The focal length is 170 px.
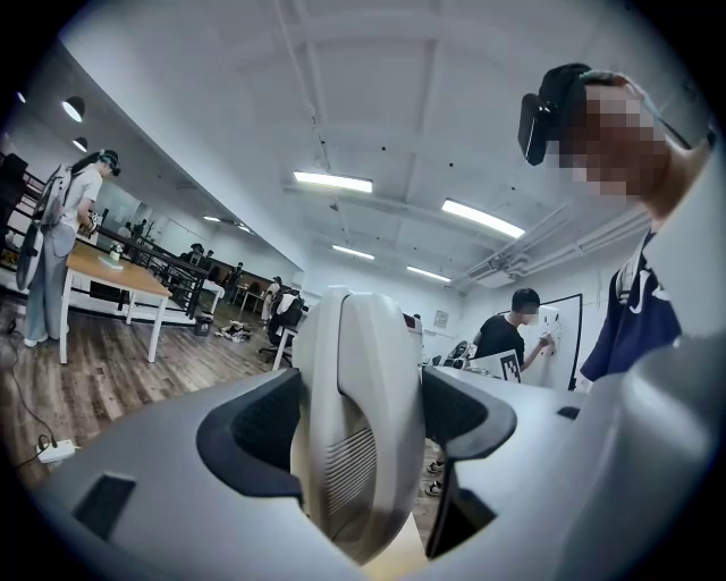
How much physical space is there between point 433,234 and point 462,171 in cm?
175.0

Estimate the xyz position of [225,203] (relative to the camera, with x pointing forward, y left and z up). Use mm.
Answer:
(2438, 2457, 1495)

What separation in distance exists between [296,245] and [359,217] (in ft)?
7.535

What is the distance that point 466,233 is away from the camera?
321.2cm

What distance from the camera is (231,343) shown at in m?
2.529

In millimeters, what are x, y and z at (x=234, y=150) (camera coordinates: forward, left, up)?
(2111, 2229, 2392)

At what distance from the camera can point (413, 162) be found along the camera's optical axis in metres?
2.418

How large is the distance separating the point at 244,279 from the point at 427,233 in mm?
6356

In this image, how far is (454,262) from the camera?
4.659 metres

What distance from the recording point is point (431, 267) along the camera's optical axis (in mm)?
4933

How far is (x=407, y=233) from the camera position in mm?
4172

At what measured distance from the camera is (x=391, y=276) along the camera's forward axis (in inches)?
221.87

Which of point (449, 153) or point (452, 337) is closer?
point (449, 153)

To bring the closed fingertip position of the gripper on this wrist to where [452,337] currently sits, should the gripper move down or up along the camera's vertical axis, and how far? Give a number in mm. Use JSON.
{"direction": "down", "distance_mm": 1649}

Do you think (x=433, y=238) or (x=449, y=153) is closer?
(x=449, y=153)

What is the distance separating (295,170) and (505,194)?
345.0 centimetres

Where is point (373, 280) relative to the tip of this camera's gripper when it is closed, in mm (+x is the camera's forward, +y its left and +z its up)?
(5541, -403, 237)

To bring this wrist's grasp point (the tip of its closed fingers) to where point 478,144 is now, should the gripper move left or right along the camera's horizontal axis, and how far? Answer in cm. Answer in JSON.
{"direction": "right", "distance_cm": 163.7}

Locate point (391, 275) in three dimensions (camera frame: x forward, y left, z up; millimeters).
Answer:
(5640, -1017, 374)

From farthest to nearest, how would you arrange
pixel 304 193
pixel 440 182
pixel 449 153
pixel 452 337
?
pixel 452 337 > pixel 304 193 > pixel 440 182 > pixel 449 153

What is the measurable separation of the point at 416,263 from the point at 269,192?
4.428 m

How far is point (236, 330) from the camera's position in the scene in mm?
2933

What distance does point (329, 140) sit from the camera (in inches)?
94.19

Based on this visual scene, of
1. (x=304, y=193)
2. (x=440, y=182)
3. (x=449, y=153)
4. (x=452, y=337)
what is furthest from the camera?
(x=452, y=337)

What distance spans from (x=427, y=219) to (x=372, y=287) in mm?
2889

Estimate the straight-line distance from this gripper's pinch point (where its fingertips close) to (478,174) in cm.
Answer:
332.3

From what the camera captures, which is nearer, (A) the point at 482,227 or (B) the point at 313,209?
(A) the point at 482,227
